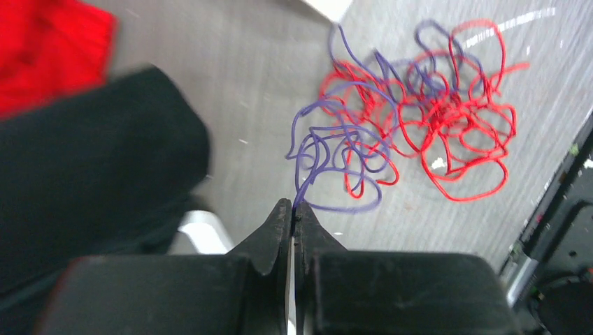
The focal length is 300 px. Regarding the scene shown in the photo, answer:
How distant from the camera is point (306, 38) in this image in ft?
0.872

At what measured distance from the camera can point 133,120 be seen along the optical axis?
0.513 ft

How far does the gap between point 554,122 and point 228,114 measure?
11.52 inches

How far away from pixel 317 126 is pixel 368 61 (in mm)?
73

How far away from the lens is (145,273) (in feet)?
0.110

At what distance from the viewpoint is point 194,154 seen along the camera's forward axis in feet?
0.582

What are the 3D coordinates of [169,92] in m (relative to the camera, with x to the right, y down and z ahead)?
(-0.075, -0.046, 0.178)

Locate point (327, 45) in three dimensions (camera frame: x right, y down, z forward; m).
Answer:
(0.028, -0.109, 0.265)

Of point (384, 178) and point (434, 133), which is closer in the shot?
point (434, 133)

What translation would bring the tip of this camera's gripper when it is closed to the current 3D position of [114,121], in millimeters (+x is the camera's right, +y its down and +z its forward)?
(-88, -42, 0)

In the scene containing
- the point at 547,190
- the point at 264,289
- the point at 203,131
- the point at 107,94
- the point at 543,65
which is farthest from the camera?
the point at 547,190

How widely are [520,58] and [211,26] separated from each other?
266 mm

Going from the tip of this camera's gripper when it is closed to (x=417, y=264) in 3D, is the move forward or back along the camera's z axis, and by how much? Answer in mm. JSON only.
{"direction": "back", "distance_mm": 115}

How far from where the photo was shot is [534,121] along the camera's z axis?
10.20 inches

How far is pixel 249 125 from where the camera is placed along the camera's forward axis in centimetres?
30.0

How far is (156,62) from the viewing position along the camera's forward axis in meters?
0.294

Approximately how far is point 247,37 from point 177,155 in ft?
0.505

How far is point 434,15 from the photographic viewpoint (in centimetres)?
24.5

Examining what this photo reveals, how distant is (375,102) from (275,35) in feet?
0.353

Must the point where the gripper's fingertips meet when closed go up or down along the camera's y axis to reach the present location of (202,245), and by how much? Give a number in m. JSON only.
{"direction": "down", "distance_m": 0.064}

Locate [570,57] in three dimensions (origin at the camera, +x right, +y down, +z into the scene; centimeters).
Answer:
(22.0, -9.0, 24.0)

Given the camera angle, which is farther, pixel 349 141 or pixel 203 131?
pixel 349 141

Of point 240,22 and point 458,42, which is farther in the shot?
point 240,22

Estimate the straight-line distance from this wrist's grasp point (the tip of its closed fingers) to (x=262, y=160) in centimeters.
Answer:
16.6

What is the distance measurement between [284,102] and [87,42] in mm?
194

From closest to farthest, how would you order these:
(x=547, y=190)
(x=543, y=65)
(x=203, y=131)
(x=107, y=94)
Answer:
(x=107, y=94)
(x=203, y=131)
(x=543, y=65)
(x=547, y=190)

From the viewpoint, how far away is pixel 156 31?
0.284 metres
